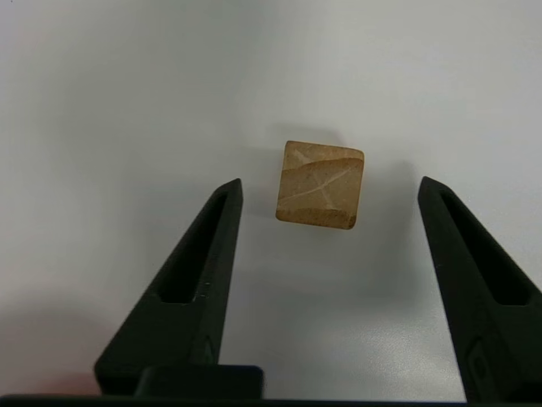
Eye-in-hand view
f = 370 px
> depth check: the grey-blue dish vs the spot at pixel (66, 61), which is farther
grey-blue dish not found
> Is there a small light-brown wooden cube in view? Yes or no?
yes
> Say the depth of the spot at pixel (421, 92). (in centimetres)
13.9
